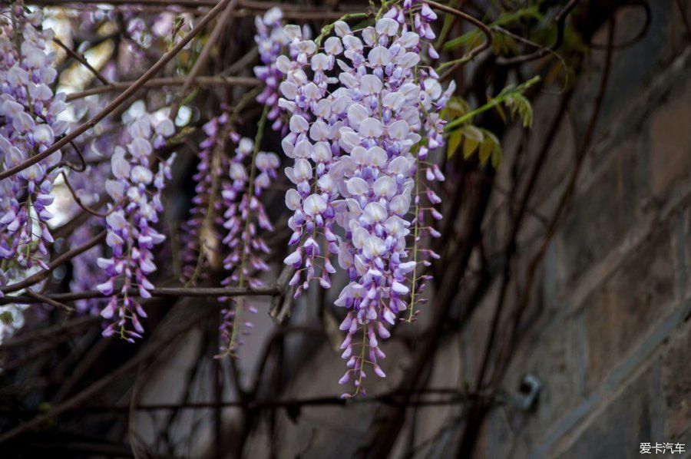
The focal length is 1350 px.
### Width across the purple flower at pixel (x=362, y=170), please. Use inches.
4.4

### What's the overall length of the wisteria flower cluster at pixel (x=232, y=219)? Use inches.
8.6

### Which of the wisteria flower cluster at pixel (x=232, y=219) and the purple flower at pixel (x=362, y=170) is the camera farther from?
wisteria flower cluster

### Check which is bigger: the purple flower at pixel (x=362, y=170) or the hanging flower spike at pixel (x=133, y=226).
purple flower

